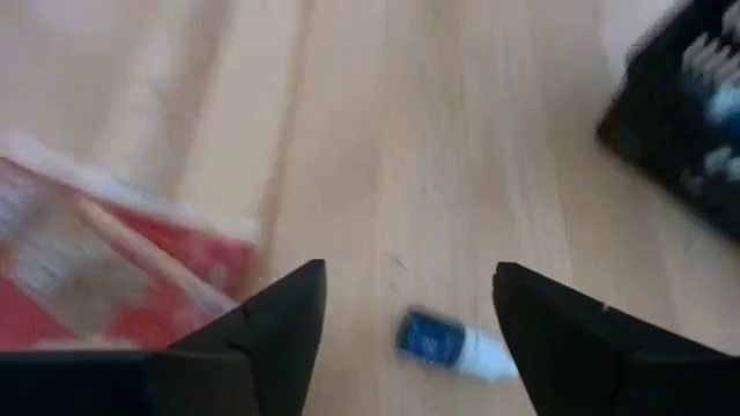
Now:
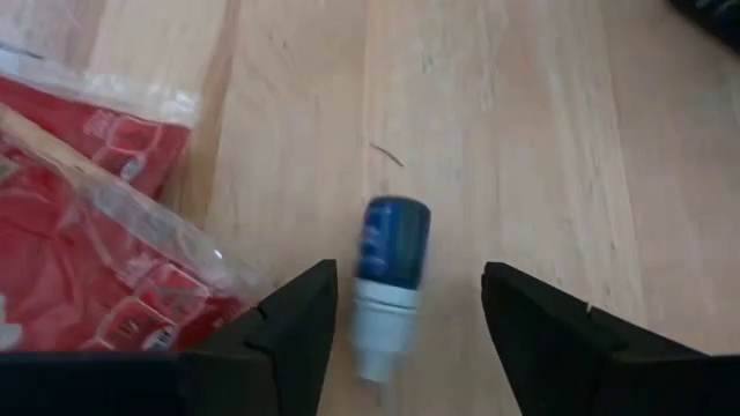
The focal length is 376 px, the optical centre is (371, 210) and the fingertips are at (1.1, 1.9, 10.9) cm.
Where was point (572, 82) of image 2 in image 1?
[530, 199]
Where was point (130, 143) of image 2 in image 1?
[212, 256]
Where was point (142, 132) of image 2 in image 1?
[221, 247]
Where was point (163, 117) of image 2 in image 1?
[235, 236]
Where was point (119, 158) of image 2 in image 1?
[206, 268]
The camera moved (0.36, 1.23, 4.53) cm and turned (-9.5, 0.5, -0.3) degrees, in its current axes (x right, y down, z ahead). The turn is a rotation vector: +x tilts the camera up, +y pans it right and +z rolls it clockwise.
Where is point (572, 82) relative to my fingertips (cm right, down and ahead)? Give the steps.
Same point in image 1: (530, 199)
Lens distortion: small
Without the rotation = (530, 199) rotated by (9.5, -0.5, 0.3) degrees = (529, 137)
Parallax in y = 137 - 82 = 55 px
Pixels from centre = 137 - 210 = -73 px
Depth = (focal length * move down - pixels from centre * move ahead) / parallax = (376 * 1.23 - (-73) * 4.53) / 55 = (462.48 - (-330.69)) / 55 = 793.17 / 55 = 14.4 cm
Right of the camera = (x - centre x) * depth / focal length = (572 - 371) * 14.4 / 376 = 7.7 cm
Down from the camera = (y - centre y) * depth / focal length = (82 - 210) * 14.4 / 376 = -4.9 cm
From the fingertips = (right, down, depth) - fingertips = (7.7, -4.9, 14.4) - (1.1, 1.9, 10.9) = (6.6, -6.8, 3.5) cm
Would the fingertips close on that exact spot? no
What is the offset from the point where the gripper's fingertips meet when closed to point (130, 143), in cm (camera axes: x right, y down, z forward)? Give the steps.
Same point in image 1: (212, 256)
Lens distortion: small
Without the rotation = (212, 256) rotated by (9.5, -0.5, 0.3) degrees = (209, 193)
Parallax in x = 209 - 130 = 79 px
Pixels from centre = 209 - 371 = -162 px
Depth = (focal length * move right - pixels from centre * move ahead) / parallax = (376 * 0.36 - (-162) * 4.53) / 79 = (135.36 - (-733.86)) / 79 = 869.22 / 79 = 11.0 cm
Right of the camera = (x - centre x) * depth / focal length = (130 - 371) * 11.0 / 376 = -7.1 cm
Down from the camera = (y - centre y) * depth / focal length = (143 - 210) * 11.0 / 376 = -2.0 cm
From the fingertips = (right, down, depth) - fingertips = (-7.1, -2.0, 11.0) - (1.1, 1.9, 10.9) = (-8.2, -3.9, 0.1) cm
Would the fingertips close on that exact spot? no
